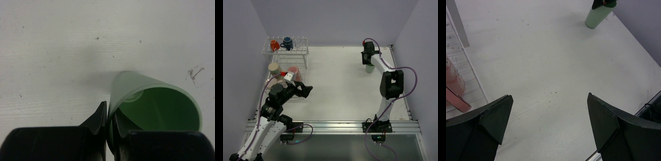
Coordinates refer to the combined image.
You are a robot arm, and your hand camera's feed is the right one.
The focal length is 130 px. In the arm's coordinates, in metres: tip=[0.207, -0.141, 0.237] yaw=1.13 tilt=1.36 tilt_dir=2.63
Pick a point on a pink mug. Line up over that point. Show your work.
Pink mug: pixel (454, 83)
Where the gripper would land: (525, 131)
Error right in the picture ≈ -0.152 m
Error up in the picture ≈ 0.064 m
Picture right, in the arm's axes = (cos(yaw), sin(yaw)) = (cos(1.13), sin(1.13)) = (0.427, 0.904)
Picture up, in the arm's axes = (-sin(yaw), cos(yaw)) = (-0.904, 0.427)
Move = error right * picture right + error up * picture up = -0.152 * (0.427, 0.904) + 0.064 * (-0.904, 0.427) = (-0.123, -0.110) m
Goal = tip + move = (0.207, -0.141) + (-0.123, -0.110) = (0.084, -0.251) m
Distance to move = sqrt((-0.123)^2 + (-0.110)^2) = 0.165 m
Already lined up (within 0.02 m)? 0.165 >= 0.02, so no
